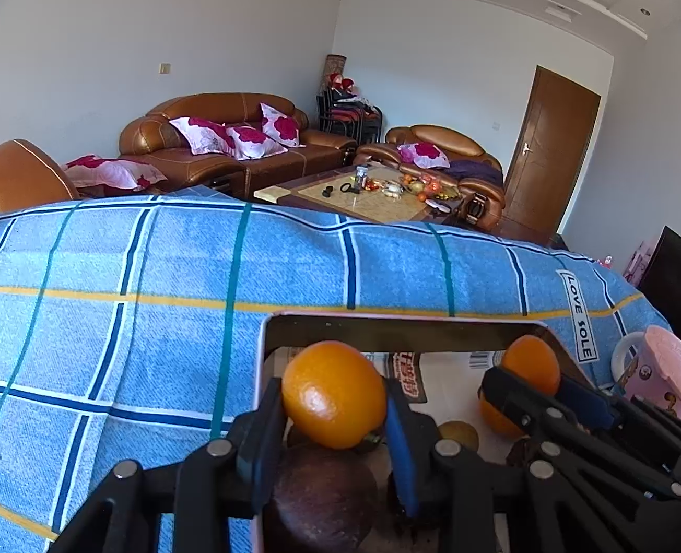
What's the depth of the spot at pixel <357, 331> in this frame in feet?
0.6 ft
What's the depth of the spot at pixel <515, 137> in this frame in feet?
10.6 ft
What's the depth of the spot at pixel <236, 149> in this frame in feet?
6.6 ft
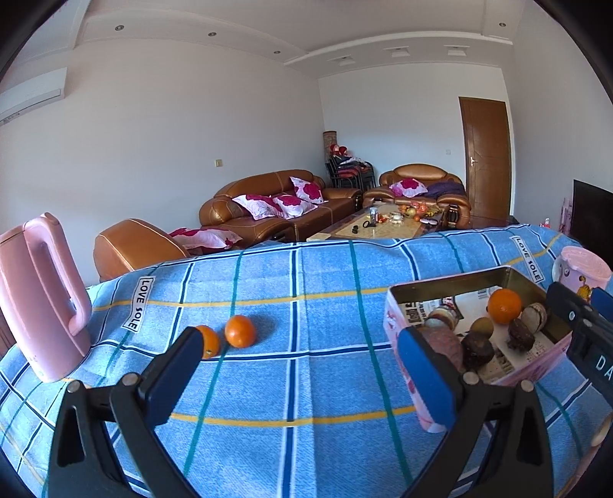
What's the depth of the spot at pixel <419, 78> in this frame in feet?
8.8 ft
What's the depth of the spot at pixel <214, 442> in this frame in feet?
0.4 ft
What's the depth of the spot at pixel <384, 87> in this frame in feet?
10.2 ft
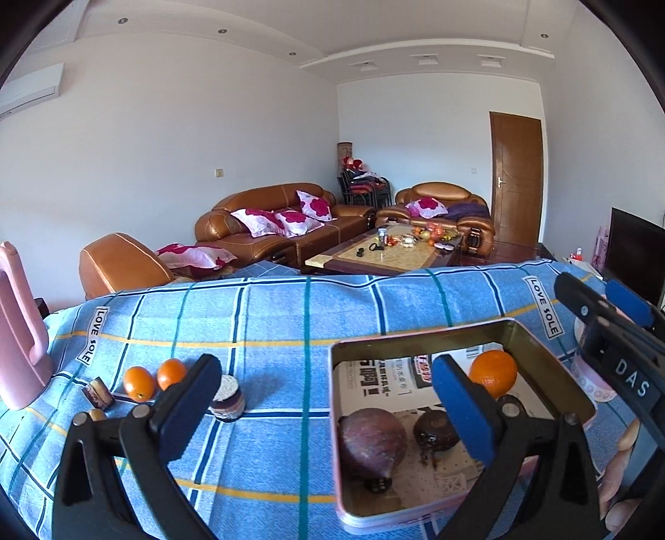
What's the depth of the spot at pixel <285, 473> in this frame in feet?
0.5 ft
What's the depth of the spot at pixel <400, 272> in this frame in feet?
4.2 ft
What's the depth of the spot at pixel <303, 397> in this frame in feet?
0.7 ft
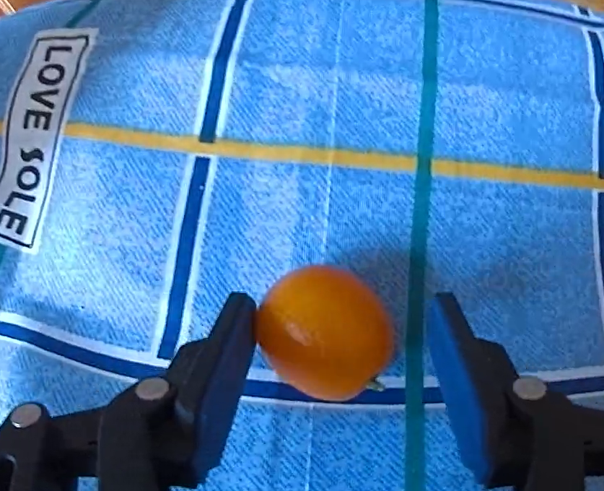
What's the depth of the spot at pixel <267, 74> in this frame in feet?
0.5 ft
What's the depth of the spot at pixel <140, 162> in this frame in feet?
0.5 ft
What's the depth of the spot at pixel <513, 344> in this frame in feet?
0.4 ft
